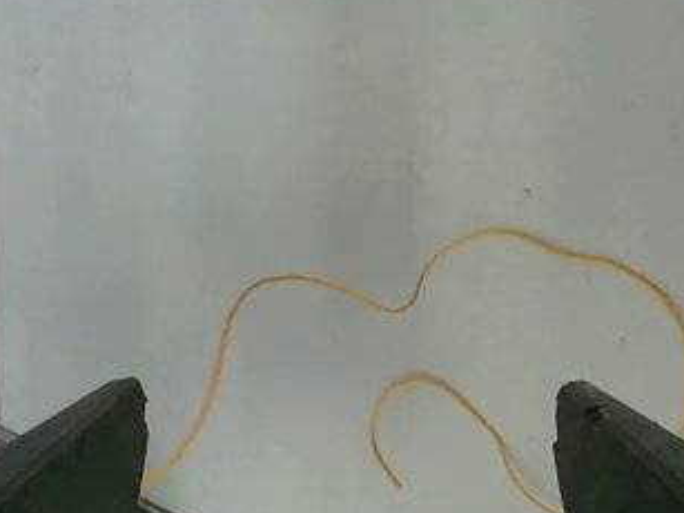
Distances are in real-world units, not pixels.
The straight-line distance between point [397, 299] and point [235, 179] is 0.148 meters.
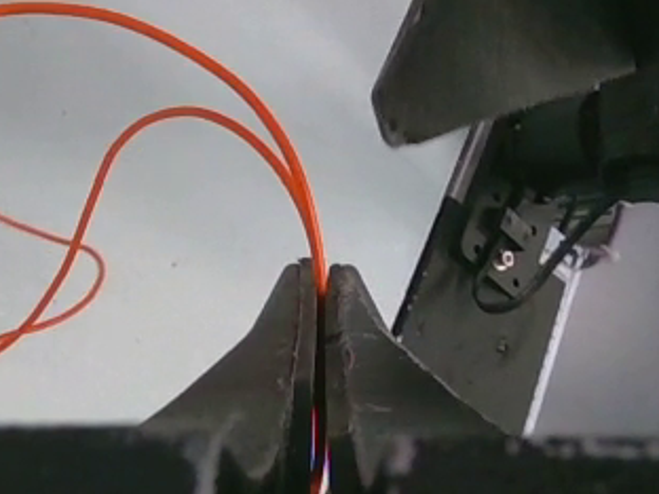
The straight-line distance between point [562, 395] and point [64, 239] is 0.354 meters.
